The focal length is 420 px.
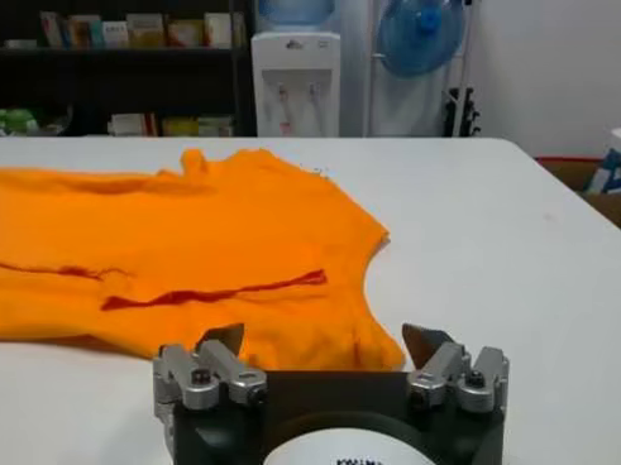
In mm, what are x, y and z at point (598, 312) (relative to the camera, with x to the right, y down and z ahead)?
(199, 56, 287)

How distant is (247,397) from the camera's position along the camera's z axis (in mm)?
144

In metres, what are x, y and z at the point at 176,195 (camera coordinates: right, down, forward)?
(-0.149, -0.041, 0.459)

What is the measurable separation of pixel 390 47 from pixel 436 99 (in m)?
0.499

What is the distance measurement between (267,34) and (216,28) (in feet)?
0.670

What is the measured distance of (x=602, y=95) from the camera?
181.4 centimetres

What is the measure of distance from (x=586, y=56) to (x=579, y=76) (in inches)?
3.12

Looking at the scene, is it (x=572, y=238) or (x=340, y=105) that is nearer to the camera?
(x=572, y=238)

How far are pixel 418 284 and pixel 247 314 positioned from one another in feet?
0.435

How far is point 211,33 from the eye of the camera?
1497mm

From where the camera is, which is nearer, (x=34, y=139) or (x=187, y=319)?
(x=187, y=319)

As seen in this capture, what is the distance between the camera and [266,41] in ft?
4.541

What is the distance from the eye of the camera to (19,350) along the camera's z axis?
26.2 cm

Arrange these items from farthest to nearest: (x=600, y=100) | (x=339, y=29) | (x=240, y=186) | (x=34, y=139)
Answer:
(x=600, y=100) → (x=339, y=29) → (x=34, y=139) → (x=240, y=186)

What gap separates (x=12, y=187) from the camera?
1.528ft

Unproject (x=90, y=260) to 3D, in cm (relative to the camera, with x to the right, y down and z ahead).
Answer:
(-18.6, 2.4, 34.6)

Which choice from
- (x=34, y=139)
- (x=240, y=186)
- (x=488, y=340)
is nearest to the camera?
(x=488, y=340)

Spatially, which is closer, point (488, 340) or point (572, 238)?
point (488, 340)

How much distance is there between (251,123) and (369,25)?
62.4 cm

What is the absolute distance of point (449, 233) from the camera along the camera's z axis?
0.388 metres

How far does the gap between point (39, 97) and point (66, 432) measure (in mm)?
2098

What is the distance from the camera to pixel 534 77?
1792 millimetres

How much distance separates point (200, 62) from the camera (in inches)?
69.54
